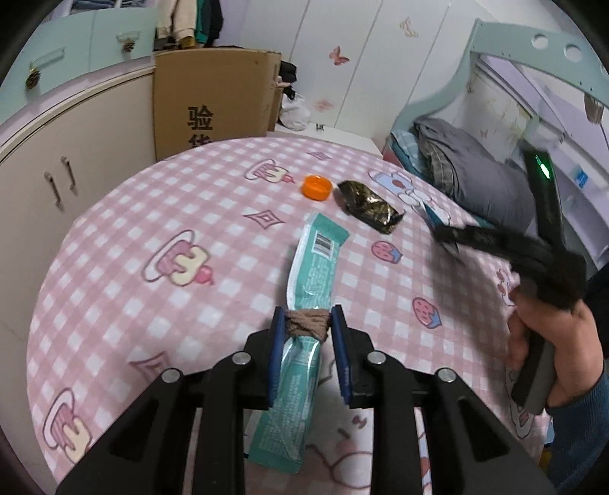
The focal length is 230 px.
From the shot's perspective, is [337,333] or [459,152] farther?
[459,152]

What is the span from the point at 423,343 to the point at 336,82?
1.507m

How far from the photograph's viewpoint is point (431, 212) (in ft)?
0.863

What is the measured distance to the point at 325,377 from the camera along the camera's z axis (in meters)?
0.123

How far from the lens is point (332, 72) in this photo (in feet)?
3.620

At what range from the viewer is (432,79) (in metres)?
1.037

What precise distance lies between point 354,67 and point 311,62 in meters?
0.264

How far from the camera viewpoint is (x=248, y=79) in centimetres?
60.6

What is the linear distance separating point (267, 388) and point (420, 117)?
1.707m

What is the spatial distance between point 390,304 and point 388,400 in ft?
0.391

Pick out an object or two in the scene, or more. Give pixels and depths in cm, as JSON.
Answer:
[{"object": "tablecloth", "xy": [151, 213], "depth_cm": 17.0}]

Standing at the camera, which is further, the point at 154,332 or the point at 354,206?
the point at 354,206

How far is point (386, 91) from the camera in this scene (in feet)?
3.816

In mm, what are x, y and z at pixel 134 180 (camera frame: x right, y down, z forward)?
(-183, -79, 192)

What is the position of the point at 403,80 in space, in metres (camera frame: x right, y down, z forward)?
(0.614, -1.103, 1.084)

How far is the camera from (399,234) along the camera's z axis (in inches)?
9.05

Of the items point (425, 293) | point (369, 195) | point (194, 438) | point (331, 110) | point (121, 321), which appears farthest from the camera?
point (331, 110)

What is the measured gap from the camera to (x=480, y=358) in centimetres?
15.0
